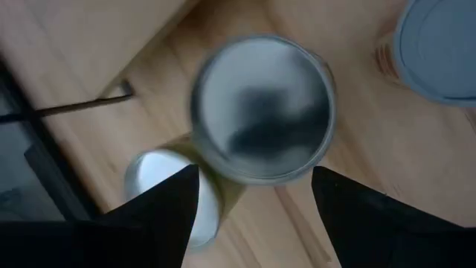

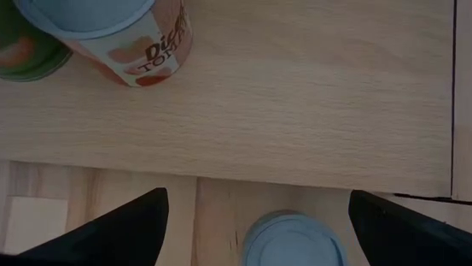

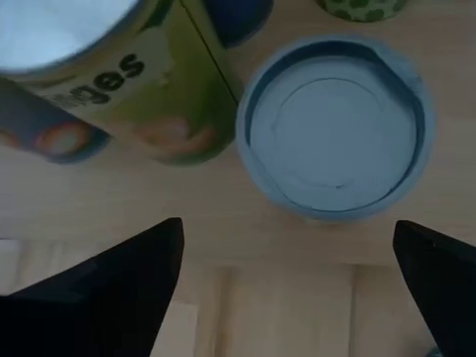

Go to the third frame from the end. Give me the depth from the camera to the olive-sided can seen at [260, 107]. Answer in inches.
I'd say 4.1 inches.
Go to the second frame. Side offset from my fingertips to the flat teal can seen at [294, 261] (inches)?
For the flat teal can seen at [294, 261]: 0.9 inches right.
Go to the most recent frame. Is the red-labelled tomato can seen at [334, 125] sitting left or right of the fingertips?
Looks like right.
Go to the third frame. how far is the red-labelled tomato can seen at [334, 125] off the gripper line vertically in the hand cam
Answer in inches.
1.4 inches up relative to the gripper axis.
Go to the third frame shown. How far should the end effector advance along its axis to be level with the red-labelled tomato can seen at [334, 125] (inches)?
The red-labelled tomato can seen at [334, 125]: 0.6 inches.
